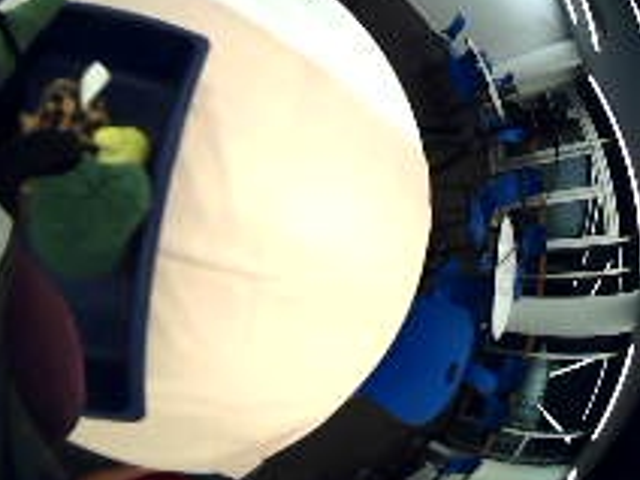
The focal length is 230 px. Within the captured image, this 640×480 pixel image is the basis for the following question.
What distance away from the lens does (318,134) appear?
386mm

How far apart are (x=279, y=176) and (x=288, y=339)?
25.8 cm

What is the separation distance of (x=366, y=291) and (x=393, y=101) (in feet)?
1.63

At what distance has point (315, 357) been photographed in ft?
1.26

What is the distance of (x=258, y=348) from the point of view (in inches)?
12.33

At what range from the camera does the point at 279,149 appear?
13.20 inches

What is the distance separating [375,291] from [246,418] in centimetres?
34.5

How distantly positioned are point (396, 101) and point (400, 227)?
353 millimetres

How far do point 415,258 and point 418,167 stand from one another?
0.24 meters

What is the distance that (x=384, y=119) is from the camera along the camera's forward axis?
519mm

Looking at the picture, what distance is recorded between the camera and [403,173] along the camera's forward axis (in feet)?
1.81

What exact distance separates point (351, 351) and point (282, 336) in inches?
7.04

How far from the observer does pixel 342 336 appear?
0.42 m

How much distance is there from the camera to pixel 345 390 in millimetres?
439

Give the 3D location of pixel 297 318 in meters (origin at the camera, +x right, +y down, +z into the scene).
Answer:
(-0.033, 0.127, 0.357)

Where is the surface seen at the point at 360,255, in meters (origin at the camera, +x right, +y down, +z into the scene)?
(0.080, 0.029, 0.448)

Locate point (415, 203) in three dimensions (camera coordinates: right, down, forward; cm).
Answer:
(25.0, -9.1, 58.5)

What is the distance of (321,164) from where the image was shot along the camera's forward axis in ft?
1.27
